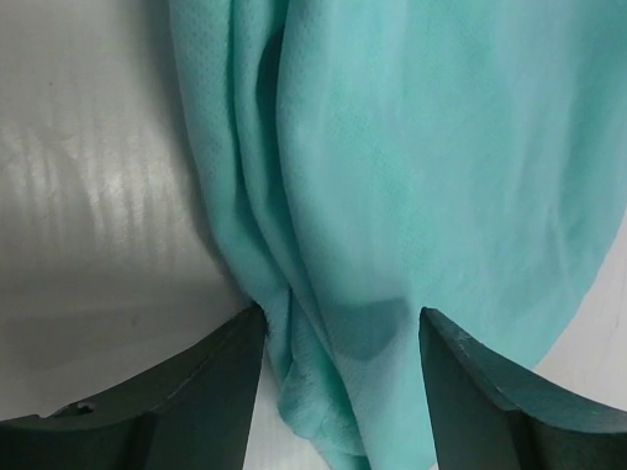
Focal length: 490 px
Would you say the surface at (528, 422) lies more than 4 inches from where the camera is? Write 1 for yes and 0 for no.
0

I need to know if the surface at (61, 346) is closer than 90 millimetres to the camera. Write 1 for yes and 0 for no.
0

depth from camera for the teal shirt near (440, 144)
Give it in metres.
0.160 metres

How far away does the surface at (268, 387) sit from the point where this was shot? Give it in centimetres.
15.6 centimetres

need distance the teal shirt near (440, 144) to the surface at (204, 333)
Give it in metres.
0.096 metres

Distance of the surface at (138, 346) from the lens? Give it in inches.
5.1 inches

